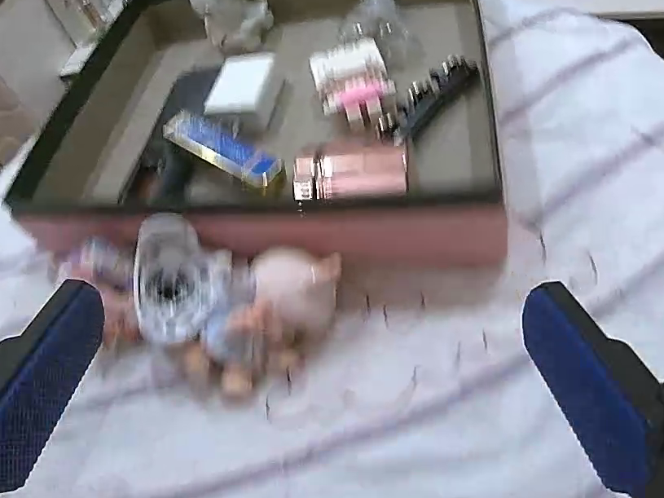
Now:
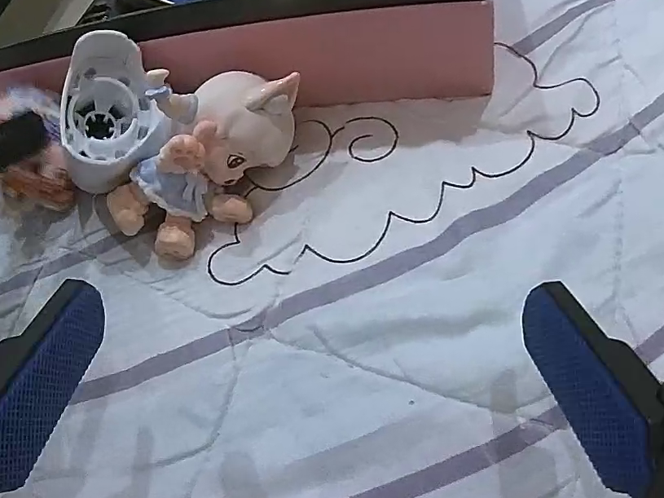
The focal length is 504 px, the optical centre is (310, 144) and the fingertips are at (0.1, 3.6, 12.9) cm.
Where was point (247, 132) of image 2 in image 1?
[298, 312]
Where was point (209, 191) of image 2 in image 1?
[266, 346]
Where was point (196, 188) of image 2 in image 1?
[255, 347]
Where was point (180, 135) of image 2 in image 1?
[241, 313]
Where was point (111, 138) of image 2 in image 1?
[177, 300]
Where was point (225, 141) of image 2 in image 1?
[279, 318]
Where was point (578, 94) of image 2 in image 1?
[578, 265]
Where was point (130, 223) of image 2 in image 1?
[197, 372]
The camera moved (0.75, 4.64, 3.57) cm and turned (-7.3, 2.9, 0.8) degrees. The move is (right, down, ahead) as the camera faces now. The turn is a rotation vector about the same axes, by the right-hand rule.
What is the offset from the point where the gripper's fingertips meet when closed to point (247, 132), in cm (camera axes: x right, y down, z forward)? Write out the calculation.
Match in image 1: (298, 312)
Lens distortion: small
Without the rotation = (298, 312) rotated by (7.3, -2.9, -0.8) degrees = (275, 244)
Parallax in y = 244 - 132 = 112 px
Pixels from centre = 244 - 144 = 100 px
Depth = (focal length * move down - pixels from centre * move ahead) / parallax = (504 * 4.64 - 100 * 3.57) / 112 = (2338.56 - 357) / 112 = 1981.56 / 112 = 17.7 cm
Right of the camera = (x - centre x) * depth / focal length = (247 - 310) * 17.7 / 504 = -2.2 cm
Down from the camera = (y - centre y) * depth / focal length = (132 - 144) * 17.7 / 504 = -0.4 cm
From the fingertips = (right, down, depth) - fingertips = (-2.2, -0.4, 17.7) - (0.1, 3.6, 12.9) = (-2.3, -4.0, 4.8) cm
Between the fingers? no
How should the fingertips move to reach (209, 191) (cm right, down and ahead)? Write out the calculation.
Match in image 1: (266, 346)
Lens distortion: too large to triangulate
Estimated depth: about 18.2 cm
Right of the camera = (x - centre x) * depth / focal length = (209 - 310) * 18.2 / 504 = -3.6 cm
Down from the camera = (y - centre y) * depth / focal length = (191 - 144) * 18.2 / 504 = 1.7 cm
From the fingertips = (right, down, depth) - fingertips = (-3.6, 1.7, 18.2) - (0.1, 3.6, 12.9) = (-3.7, -1.9, 5.3) cm
Between the fingers? no
